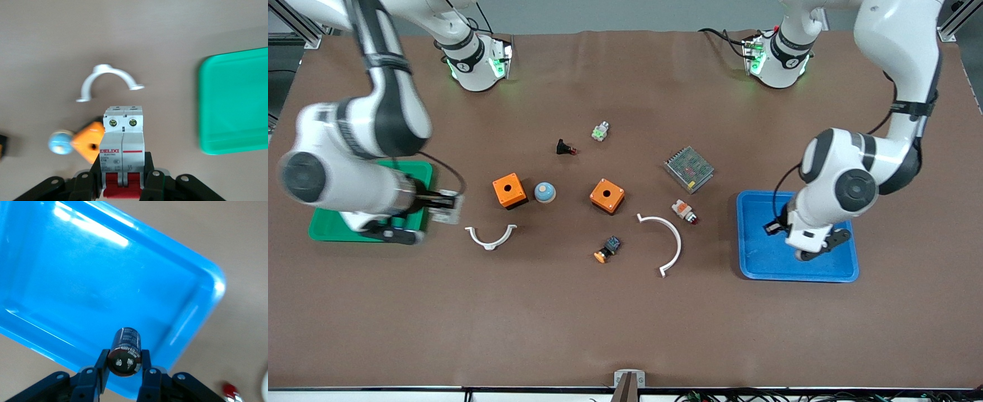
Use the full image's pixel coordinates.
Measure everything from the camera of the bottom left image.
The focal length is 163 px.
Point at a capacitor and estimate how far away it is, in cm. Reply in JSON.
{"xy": [124, 351], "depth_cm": 13.9}
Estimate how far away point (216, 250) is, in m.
0.24
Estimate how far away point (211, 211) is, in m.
0.23
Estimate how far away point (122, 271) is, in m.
0.26
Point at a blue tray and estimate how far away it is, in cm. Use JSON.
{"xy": [84, 285], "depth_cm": 27.2}
